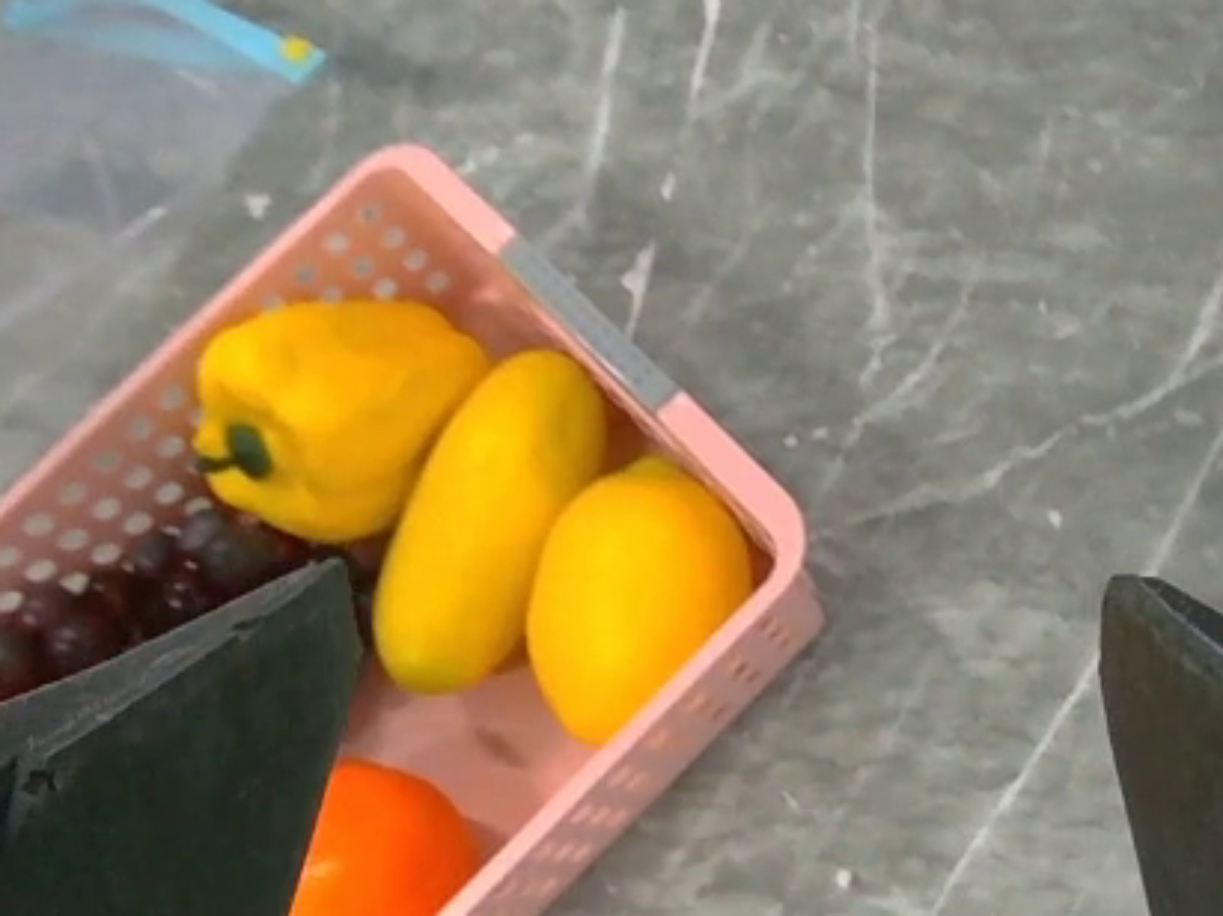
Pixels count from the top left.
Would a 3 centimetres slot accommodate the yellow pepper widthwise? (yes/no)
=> no
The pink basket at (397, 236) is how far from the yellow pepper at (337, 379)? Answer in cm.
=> 7.1
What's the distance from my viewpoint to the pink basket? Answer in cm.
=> 44.8
